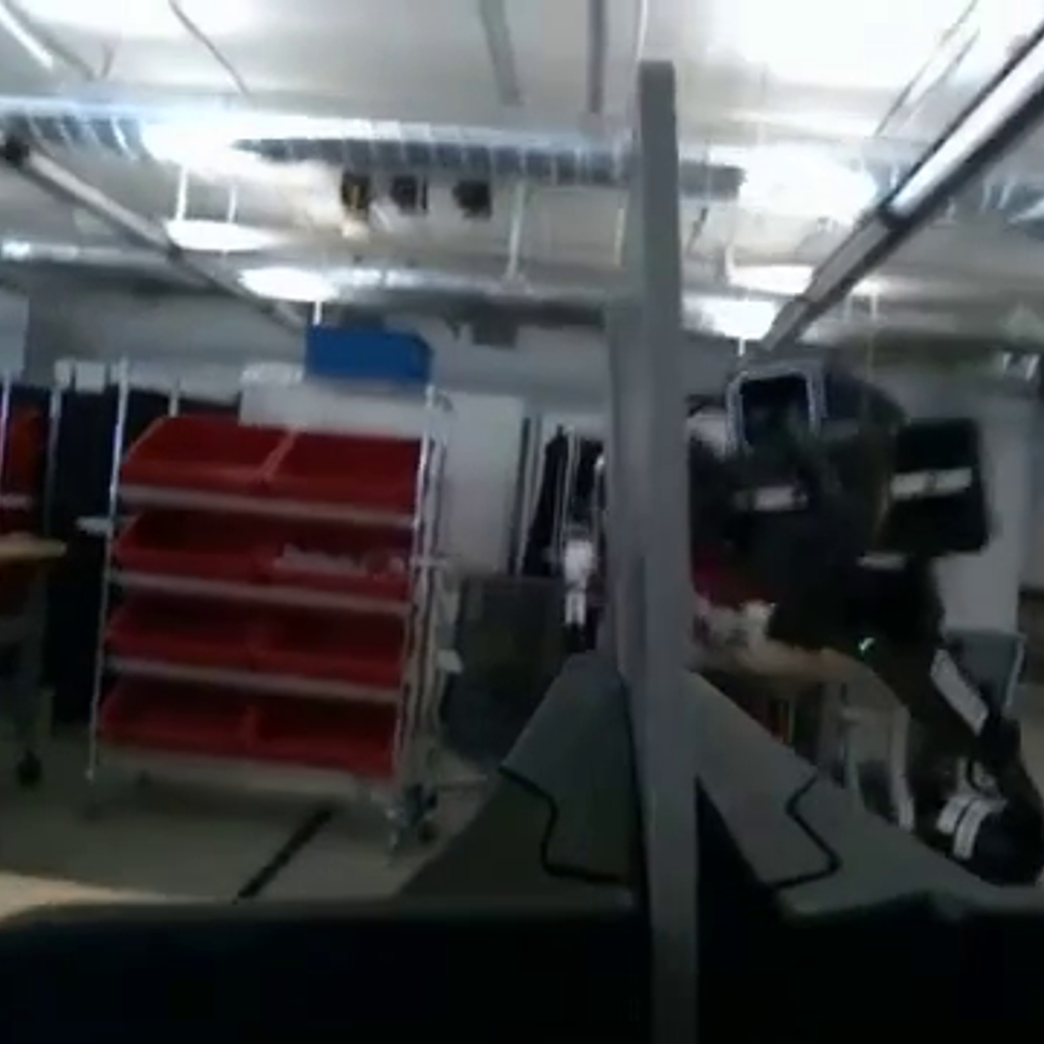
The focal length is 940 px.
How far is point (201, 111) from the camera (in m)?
3.718
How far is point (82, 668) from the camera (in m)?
3.671
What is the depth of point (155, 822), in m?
3.284
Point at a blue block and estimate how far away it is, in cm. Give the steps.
Pixel: (381, 358)
Edge pixels: (304, 349), (431, 361)
Span in the image = √((431 − 304)² + (361 − 349)²) = 128 px
Physical span ≈ 47.1 cm
Depth = focal length × physical span ÷ span in the image = 940 × 47.1 ÷ 128 = 345.9 cm
